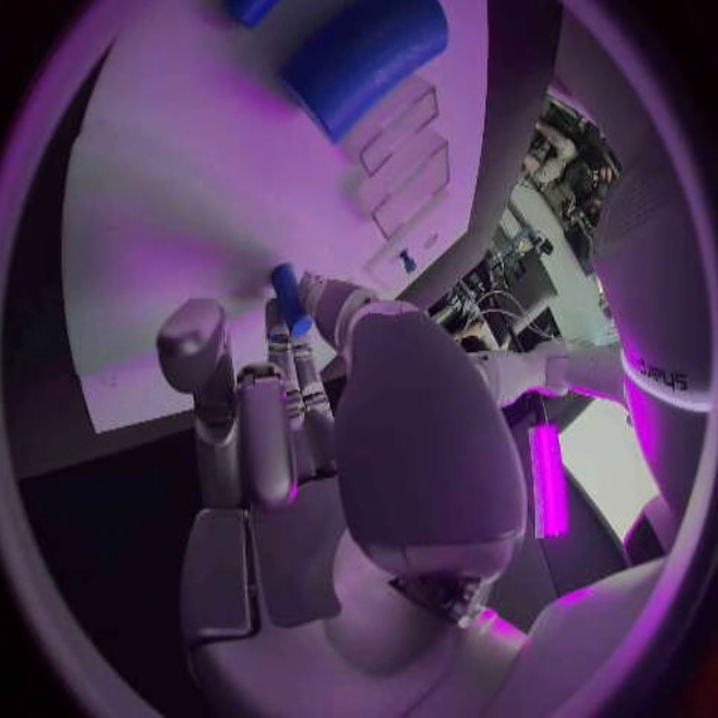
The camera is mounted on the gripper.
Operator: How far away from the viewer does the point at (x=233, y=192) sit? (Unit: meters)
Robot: 0.072 m from the camera.
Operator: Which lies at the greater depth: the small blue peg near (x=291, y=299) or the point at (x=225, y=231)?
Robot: The small blue peg near (x=291, y=299) is deeper.
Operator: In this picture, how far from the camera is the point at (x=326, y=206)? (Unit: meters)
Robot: Close to 0.116 m.
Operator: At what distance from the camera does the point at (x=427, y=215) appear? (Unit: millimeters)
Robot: That's 184 mm.
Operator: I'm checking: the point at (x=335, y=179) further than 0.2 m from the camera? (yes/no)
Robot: no
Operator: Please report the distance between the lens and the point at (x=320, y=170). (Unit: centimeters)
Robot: Close to 9.3 cm.
